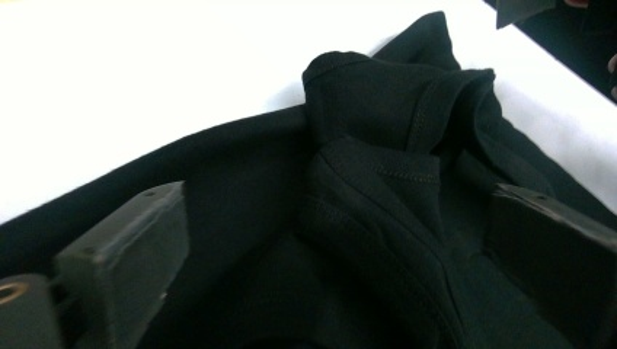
Q: How far is pixel (448, 304) from me, looking through this camera? Use mm.
A: 119
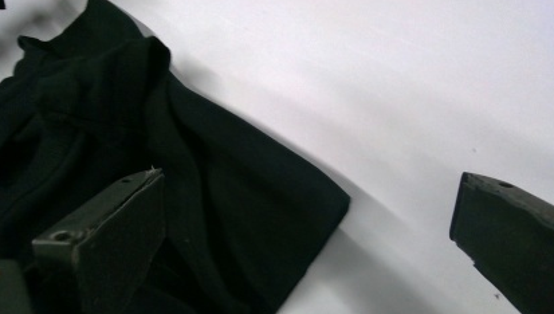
Q: How far is pixel (91, 247) from me, looking through this camera? Use mm.
A: 57
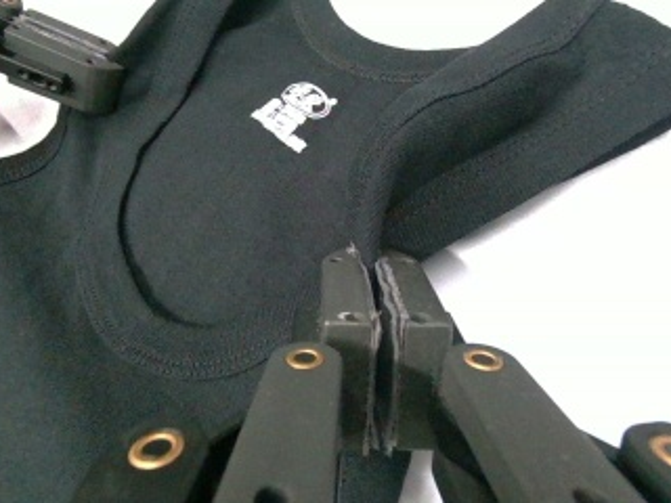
Q: How far is pixel (370, 319) from me, looking through this camera? Use mm.
A: 79
